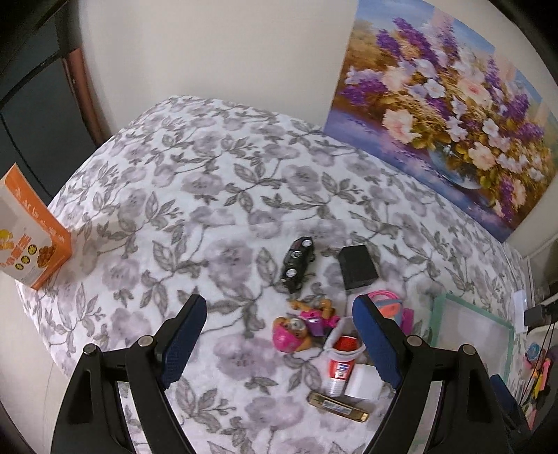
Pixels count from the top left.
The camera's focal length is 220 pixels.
### What is the Euclidean distance between the black box near (357, 266) and the gold harmonica near (338, 407) (centimetres)?
17.5

### What's the distance to the gold harmonica near (338, 407) from the camera position (centimetres)?
17.9

### Estimate how far the white cube near (362, 381) lies from the pink toy pup near (299, 327) in the physical scene. Measure in centimetres.
10.3

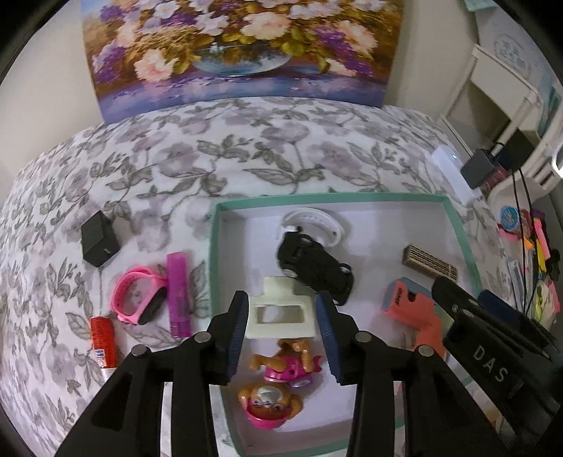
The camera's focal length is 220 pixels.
### What is the Euclidean distance between the black cube charger near (99, 239) and the white smartwatch near (312, 225) (centimetres)?
22.9

### What's the distance to the teal-rimmed white tray near (213, 253) from the camera position (centimetres)?
17.6

### Estimate how far the surface at (366, 240) lies from the surface at (422, 148) in the physical scene. Measure in centimetres.
26.4

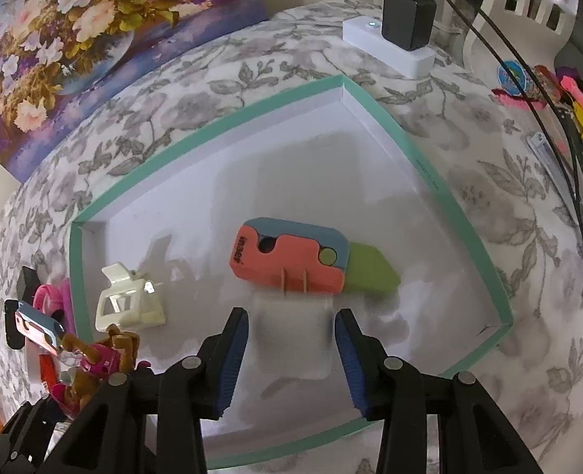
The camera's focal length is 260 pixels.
### What is the Euclidean distance between the surface at (134, 203) and the coral toy knife near (287, 258) (centimetres)?
16.2

### What's the distance to the coral toy knife near (287, 258) from the camera position (centimetres)?
14.7

### Estimate how far the surface at (229, 241) lies from the white charger near (291, 337) in the physical scene. Measure in centimetres.
9.2

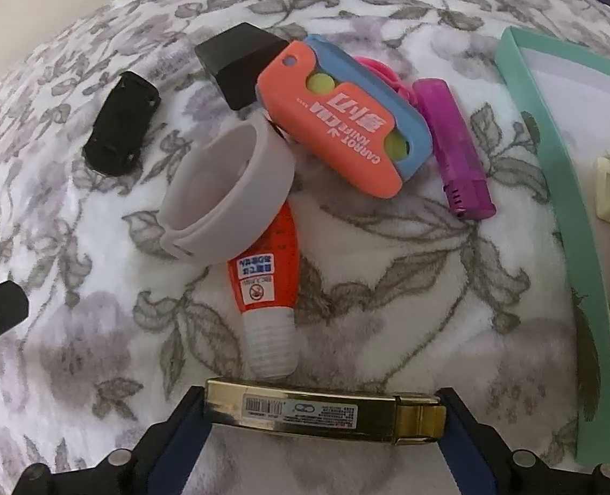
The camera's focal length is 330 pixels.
### What is the Euclidean distance between the long gold bar near (312, 408) and the mint-rimmed white tray near (575, 244) (centimetres)?
12.4

### What's the distance to the orange glue tube near (266, 282) from the camera position (centimetres)?
11.4

### Estimate how far the purple lighter near (454, 153) lies from the black block near (239, 62) in the physical scene. Measure in centimetres.
11.2

